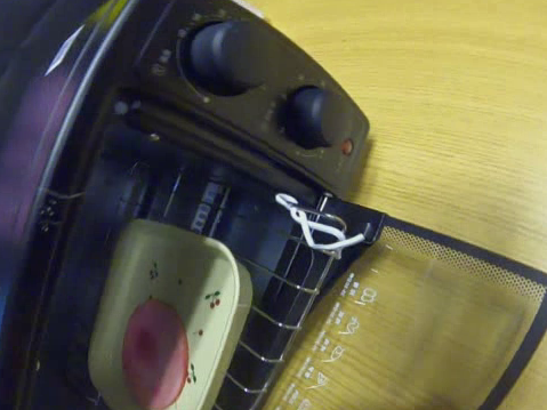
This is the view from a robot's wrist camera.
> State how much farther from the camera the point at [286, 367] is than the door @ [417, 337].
0.044 m
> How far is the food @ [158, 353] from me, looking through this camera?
0.204 m
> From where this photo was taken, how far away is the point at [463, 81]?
0.226 m
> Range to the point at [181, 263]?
0.217 m
